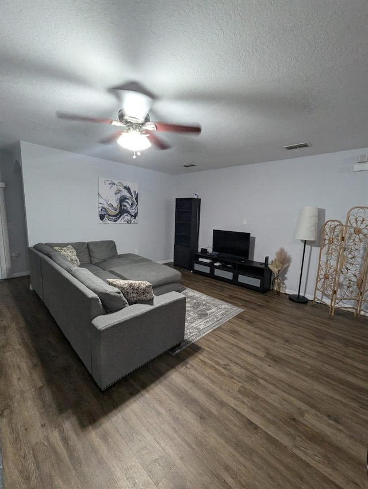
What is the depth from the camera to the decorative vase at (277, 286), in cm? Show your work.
Opposite edges: (277, 275), (276, 295)
True span parallel to the image plane: about 38.6 cm
Apparent span = sqrt((277 - 276)^2 + (295 - 275)^2) = 20 px
Focal length: about 210 px
Distance from the camera = focal length * true span / apparent span = 210 * 38.6 / 20 = 405.3 cm
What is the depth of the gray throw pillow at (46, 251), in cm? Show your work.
Opposite edges: (36, 244), (55, 255)
True span parallel to the image plane: about 34.3 cm
Apparent span = sqrt((55 - 36)^2 + (255 - 244)^2) = 22 px
Distance from the camera = focal length * true span / apparent span = 210 * 34.3 / 22 = 327.4 cm
